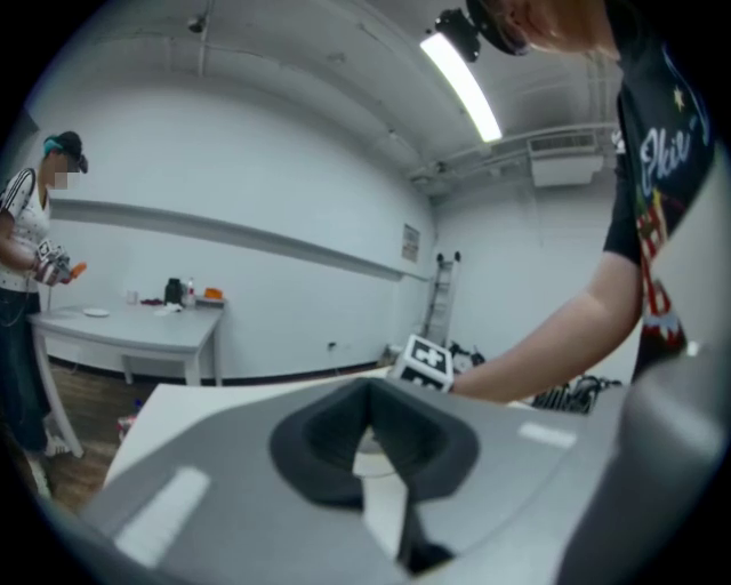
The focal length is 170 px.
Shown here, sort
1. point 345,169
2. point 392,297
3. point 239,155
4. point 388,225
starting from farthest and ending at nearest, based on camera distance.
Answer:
point 392,297 > point 388,225 > point 345,169 > point 239,155

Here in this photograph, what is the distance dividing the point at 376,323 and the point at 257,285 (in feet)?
5.22

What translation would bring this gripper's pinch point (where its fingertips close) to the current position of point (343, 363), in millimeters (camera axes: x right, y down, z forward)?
(-322, 883, 1993)

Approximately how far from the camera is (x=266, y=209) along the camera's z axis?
1348 mm

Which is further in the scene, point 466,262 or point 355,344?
point 466,262

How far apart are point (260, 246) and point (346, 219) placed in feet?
3.16

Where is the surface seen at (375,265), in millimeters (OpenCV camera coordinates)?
(102, -347, 2325)

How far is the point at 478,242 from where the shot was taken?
2.47 meters

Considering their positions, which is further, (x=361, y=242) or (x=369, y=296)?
(x=369, y=296)

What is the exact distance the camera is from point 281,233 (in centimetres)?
145.9

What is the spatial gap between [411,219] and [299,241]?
6.111 ft

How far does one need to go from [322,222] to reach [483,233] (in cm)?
246.0

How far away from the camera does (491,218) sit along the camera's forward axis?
2.31 metres

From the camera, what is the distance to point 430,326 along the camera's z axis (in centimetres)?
288.3

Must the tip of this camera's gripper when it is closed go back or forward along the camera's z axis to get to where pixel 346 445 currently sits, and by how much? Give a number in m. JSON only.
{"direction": "back", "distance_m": 0.020}

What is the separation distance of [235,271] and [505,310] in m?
3.26

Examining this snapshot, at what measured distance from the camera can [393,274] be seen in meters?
2.57

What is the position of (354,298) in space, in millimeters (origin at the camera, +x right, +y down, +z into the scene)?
(-164, 97, 2151)

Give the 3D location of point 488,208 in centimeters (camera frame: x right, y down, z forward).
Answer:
(198.7, -136.4, 234.5)

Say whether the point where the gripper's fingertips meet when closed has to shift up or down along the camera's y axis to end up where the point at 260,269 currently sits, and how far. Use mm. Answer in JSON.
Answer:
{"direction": "up", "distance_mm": 259}

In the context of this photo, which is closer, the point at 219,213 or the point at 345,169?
the point at 219,213

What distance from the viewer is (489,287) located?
228.8cm

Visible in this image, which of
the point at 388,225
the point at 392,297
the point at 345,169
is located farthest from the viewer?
the point at 392,297

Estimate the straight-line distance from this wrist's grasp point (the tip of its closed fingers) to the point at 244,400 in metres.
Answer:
0.39

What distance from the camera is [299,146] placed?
1.43 metres

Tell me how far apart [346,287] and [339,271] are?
21.4cm

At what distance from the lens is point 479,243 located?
8.068 feet
